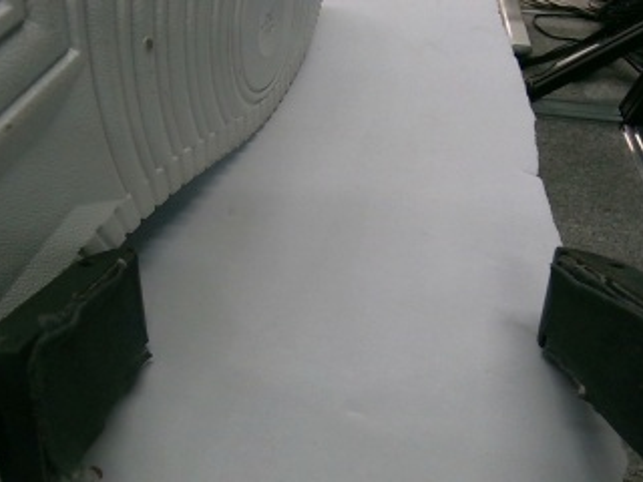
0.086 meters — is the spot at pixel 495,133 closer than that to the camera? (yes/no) No
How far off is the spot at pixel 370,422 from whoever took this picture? 0.093 meters
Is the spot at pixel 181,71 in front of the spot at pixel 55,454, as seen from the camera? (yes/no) No
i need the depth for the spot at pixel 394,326 0.107 meters
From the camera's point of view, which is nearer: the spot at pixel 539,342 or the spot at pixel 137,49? The spot at pixel 137,49
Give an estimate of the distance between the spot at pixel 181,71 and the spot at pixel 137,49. 0.015 meters
